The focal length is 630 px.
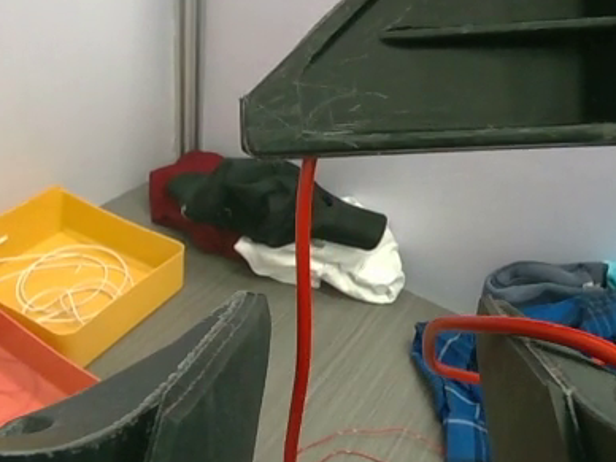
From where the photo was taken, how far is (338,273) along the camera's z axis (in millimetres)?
766

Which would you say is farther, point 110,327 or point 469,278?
point 469,278

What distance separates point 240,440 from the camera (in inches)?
4.76

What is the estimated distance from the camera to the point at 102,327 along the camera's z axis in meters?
0.657

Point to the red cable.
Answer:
(299,407)

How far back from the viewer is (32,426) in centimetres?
7.6

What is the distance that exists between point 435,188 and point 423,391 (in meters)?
0.259

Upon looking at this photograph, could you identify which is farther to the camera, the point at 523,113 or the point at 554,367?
the point at 523,113

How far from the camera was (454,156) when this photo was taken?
75.2cm

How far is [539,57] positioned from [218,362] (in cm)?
9.2

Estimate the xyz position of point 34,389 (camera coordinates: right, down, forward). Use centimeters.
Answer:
(-26.0, 15.2, 63.0)

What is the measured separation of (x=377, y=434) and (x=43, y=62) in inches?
21.31

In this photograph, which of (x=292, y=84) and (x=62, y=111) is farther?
(x=62, y=111)

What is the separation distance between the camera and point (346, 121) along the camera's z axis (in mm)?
134

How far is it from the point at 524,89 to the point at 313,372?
58.1cm

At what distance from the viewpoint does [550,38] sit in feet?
0.419

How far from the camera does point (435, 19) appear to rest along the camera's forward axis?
0.132m

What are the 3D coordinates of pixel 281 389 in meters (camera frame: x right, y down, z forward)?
(-0.026, 0.165, 0.656)
